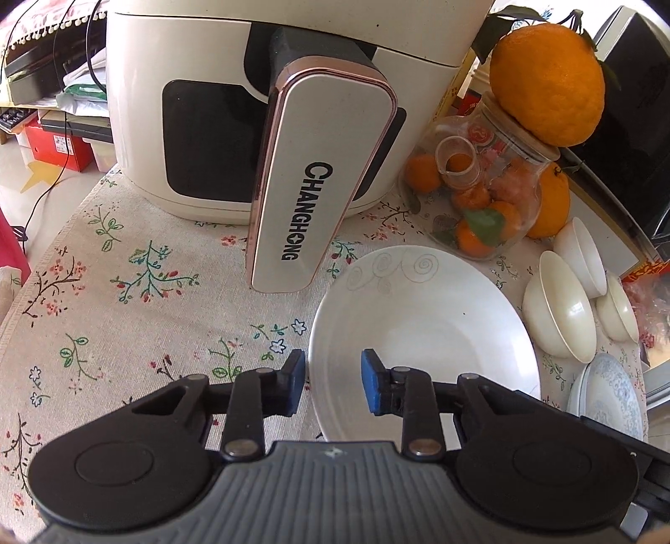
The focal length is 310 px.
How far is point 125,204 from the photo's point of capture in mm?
183

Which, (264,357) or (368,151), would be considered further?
(264,357)

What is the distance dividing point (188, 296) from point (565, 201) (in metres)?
0.395

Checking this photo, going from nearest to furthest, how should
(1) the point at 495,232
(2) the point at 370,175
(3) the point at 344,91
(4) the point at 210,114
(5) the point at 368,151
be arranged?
(3) the point at 344,91, (5) the point at 368,151, (4) the point at 210,114, (2) the point at 370,175, (1) the point at 495,232

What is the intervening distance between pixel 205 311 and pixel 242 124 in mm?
104

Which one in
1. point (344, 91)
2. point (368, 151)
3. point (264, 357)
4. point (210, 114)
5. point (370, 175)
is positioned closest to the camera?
point (344, 91)

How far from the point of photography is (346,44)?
0.306 ft

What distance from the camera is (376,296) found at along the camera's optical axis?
0.203 metres

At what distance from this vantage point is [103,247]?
0.163 metres

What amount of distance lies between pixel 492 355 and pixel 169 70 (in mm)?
267

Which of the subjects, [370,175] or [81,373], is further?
[370,175]

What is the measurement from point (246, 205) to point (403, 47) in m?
0.126

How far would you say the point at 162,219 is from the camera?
188 mm

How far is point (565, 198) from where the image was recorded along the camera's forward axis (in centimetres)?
28.3

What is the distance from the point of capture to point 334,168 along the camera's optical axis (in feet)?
0.320

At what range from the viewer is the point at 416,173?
258 millimetres

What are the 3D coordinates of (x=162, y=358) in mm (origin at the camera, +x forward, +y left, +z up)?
(147, 92, -41)

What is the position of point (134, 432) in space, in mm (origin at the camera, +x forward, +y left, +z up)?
(56, 46, -35)

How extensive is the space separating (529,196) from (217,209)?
25.5cm

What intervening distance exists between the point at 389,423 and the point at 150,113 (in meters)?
0.213

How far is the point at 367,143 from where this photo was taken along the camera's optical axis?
9.1cm

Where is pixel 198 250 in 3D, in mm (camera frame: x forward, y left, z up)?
(184, 85, 21)

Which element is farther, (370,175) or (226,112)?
(370,175)
